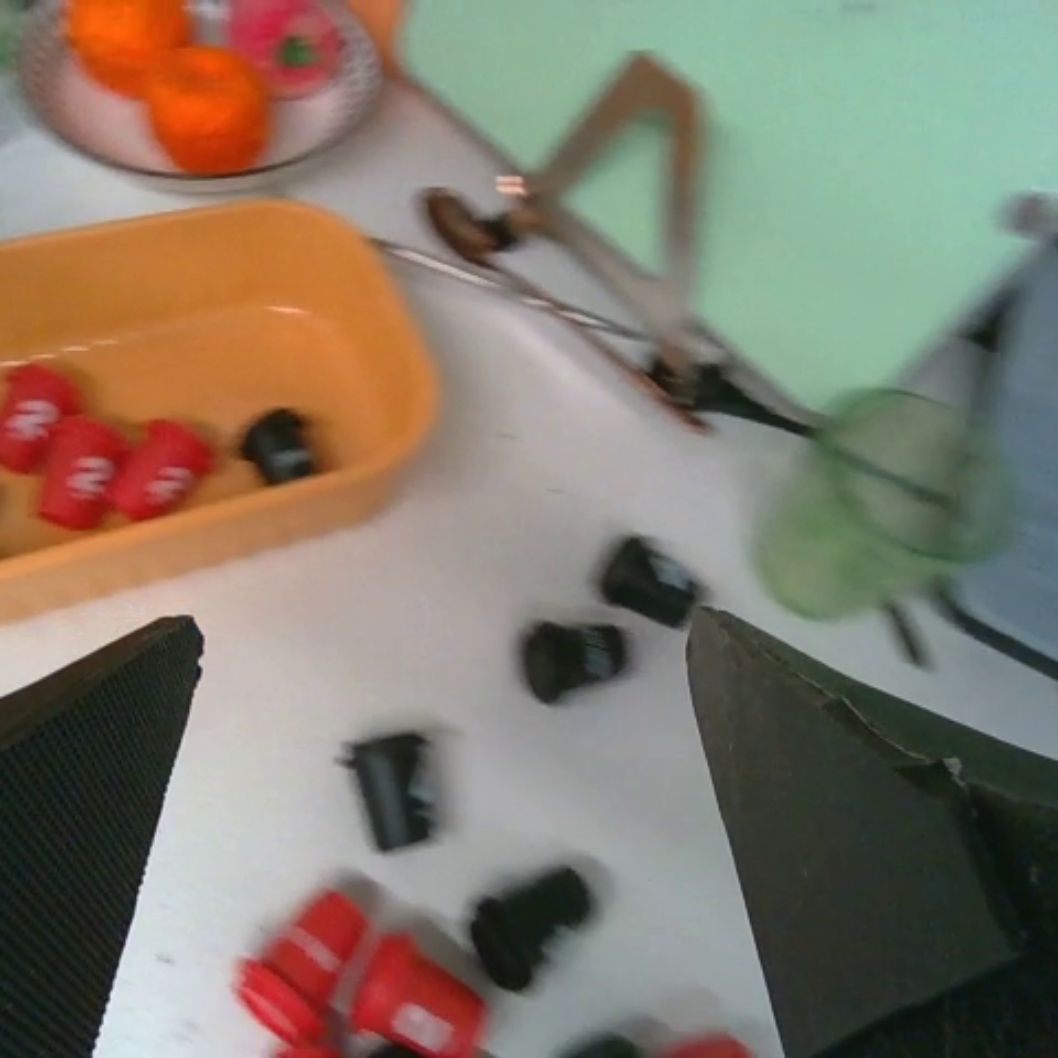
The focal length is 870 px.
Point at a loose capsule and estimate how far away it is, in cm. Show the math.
Location: (393, 790)
Edges: (382, 734), (410, 847)
Span in pixels = sqrt((410 - 382)^2 + (847 - 734)^2) = 116 px
Physical span: about 4.2 cm
Distance from the camera = focal length * physical span / span in pixels = 870 * 4.2 / 116 = 31.5 cm
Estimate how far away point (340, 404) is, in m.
0.434
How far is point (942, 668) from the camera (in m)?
0.407
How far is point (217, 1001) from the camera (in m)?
0.305
